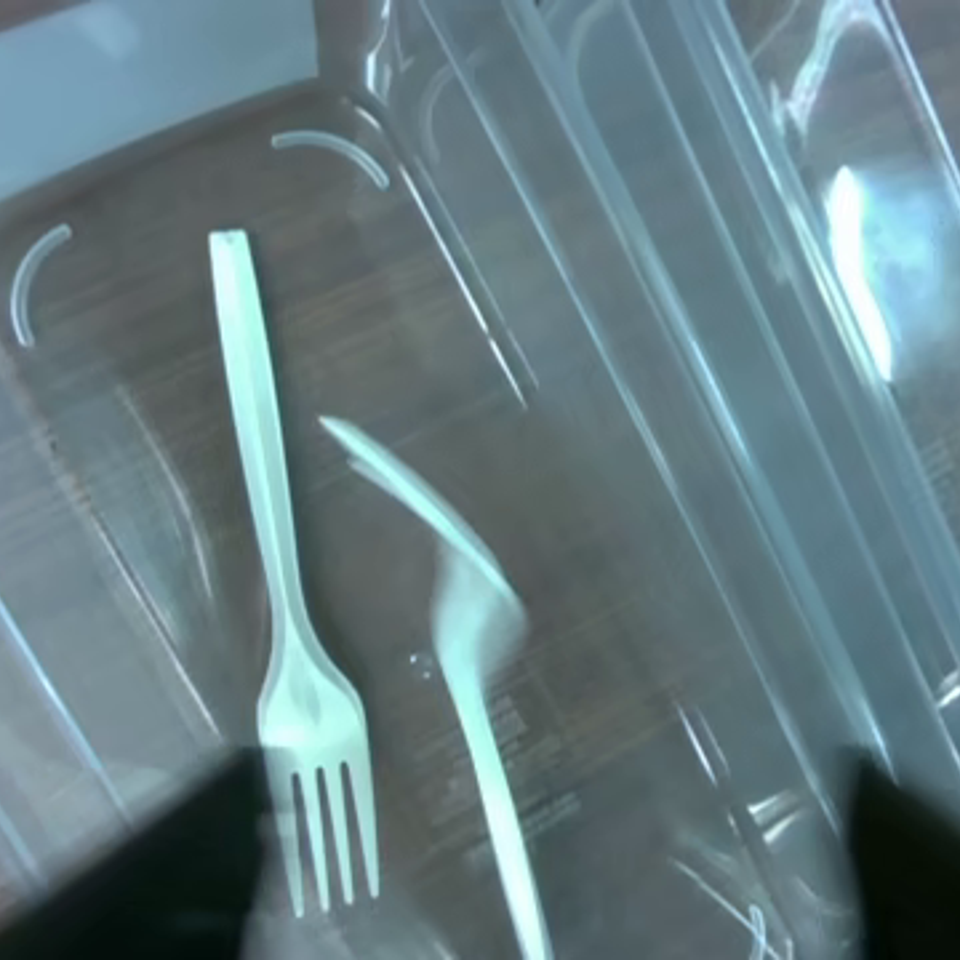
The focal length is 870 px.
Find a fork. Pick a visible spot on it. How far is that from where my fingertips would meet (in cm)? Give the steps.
Where the fingertips would meet: at (555, 789), depth: about 9.5 cm
Fork: at (313, 737), depth: about 23.1 cm
Forward = object depth - fingertip depth = 23.1 - 9.5 = 13.6 cm
Right of the fingertips: about -6.6 cm
Down from the fingertips: about 3.4 cm
Distance = sqrt(forward^2 + right^2 + down^2) = sqrt(13.6^2 + (-6.6)^2 + 3.4^2) = 15.5 cm
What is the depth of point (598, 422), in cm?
25.0
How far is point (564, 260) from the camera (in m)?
0.248
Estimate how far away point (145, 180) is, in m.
0.220
